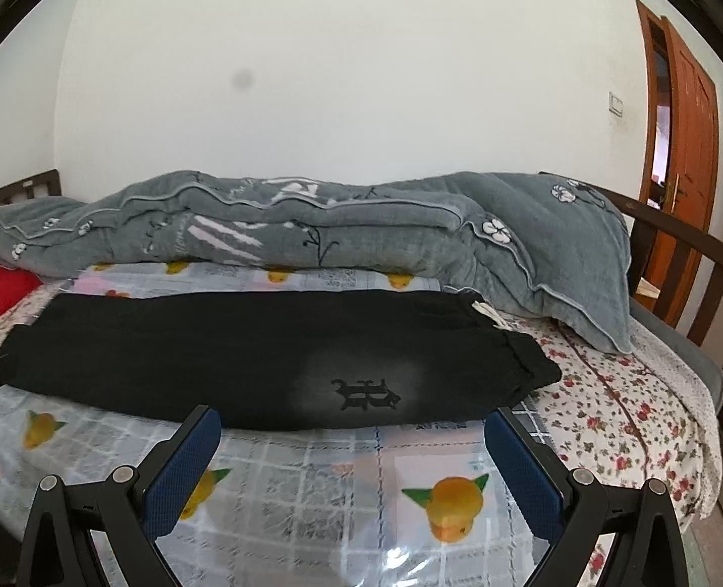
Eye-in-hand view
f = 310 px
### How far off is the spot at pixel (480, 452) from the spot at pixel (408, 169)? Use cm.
Around 76cm.

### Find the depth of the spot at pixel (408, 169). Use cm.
Around 83cm.

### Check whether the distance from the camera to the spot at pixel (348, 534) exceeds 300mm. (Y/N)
N.

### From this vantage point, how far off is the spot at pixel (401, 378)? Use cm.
Around 34cm.

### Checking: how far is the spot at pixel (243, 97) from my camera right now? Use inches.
Around 29in.

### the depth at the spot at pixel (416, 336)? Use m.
Around 0.42m.

